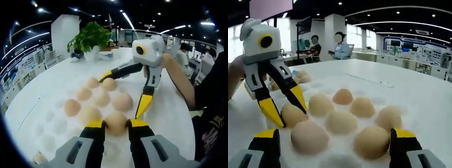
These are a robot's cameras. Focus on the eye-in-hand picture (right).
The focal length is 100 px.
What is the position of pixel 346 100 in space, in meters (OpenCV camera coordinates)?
(0.013, 0.032, 0.200)

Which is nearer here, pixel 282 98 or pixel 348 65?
pixel 282 98

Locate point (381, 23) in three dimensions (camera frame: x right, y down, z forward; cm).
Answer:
(259.1, -368.7, 498.5)

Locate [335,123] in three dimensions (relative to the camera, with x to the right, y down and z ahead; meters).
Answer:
(-0.006, 0.057, 0.135)

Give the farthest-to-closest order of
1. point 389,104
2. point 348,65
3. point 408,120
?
point 348,65
point 389,104
point 408,120

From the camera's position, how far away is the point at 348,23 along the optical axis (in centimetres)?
539.0

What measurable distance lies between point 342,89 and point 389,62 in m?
2.633

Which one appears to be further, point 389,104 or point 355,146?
point 389,104

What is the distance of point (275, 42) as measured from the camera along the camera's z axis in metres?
0.146

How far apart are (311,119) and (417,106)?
0.930ft

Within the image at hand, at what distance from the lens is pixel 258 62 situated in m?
0.142

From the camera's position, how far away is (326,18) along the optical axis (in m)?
4.028

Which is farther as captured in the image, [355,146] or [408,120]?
[408,120]

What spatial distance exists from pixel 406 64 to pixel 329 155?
2935 mm

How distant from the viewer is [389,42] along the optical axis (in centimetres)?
596.8

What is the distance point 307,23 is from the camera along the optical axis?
5.184 feet

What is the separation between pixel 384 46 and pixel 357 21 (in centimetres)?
256.7

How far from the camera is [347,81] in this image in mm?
431

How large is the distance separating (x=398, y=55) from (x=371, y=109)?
2.692 metres

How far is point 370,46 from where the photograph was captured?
19.739ft

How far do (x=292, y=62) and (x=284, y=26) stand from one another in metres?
3.056

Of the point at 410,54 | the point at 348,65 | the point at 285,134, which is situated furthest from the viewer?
the point at 410,54

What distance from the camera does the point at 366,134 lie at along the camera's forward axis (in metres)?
0.103
